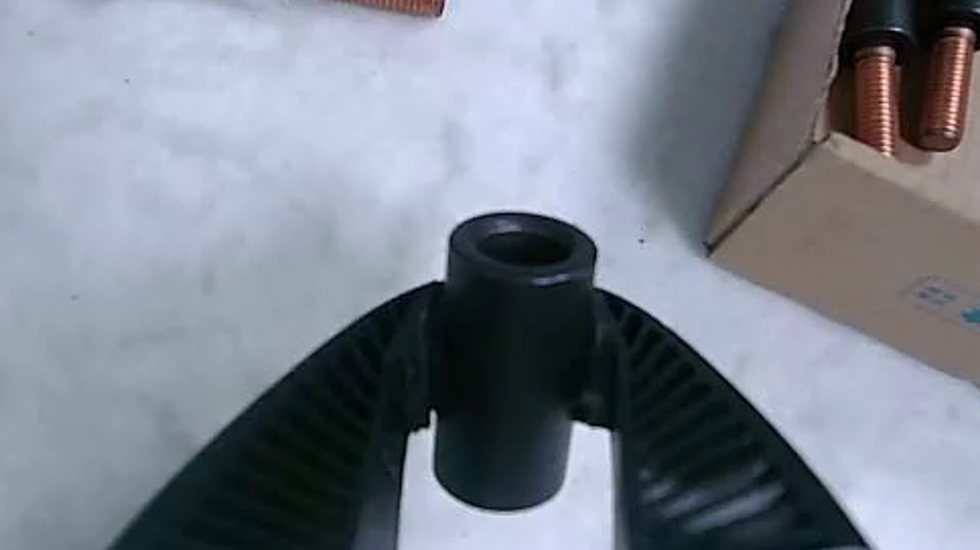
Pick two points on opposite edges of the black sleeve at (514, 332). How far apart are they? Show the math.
Physical size ≈ 4.2 cm
Endpoints: (503, 512), (522, 214)
Size in pixels = √((522 − 503)² + (512 − 214)²) = 299 px
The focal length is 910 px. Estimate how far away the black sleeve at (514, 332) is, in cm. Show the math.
Distance = focal length × physical size ÷ size in pixels = 910 × 4.2 ÷ 299 = 12.8 cm
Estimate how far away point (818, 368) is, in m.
0.183
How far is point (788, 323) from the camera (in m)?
0.186
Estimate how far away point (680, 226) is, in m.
0.194
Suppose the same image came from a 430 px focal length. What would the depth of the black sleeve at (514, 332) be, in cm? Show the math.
Distance = focal length × physical size ÷ size in pixels = 430 × 4.2 ÷ 299 = 6.0 cm
